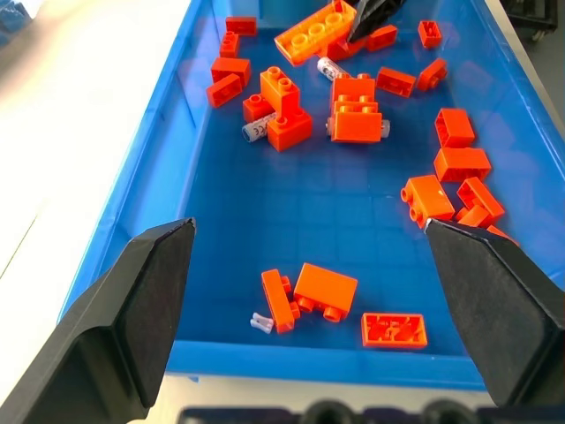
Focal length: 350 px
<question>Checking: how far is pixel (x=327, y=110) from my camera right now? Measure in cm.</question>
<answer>The camera is 27.5 cm from pixel (x=327, y=110).</answer>
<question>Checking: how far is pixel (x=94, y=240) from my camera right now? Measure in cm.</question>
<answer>The camera is 14.8 cm from pixel (x=94, y=240).</answer>
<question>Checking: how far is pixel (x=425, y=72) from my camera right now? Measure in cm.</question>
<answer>The camera is 28.0 cm from pixel (x=425, y=72).</answer>
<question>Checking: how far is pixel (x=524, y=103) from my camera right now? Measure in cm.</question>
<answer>The camera is 19.8 cm from pixel (x=524, y=103).</answer>
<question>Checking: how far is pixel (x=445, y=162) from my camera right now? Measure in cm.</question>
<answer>The camera is 22.6 cm from pixel (x=445, y=162).</answer>
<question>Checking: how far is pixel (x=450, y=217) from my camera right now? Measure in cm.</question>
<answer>The camera is 20.6 cm from pixel (x=450, y=217).</answer>
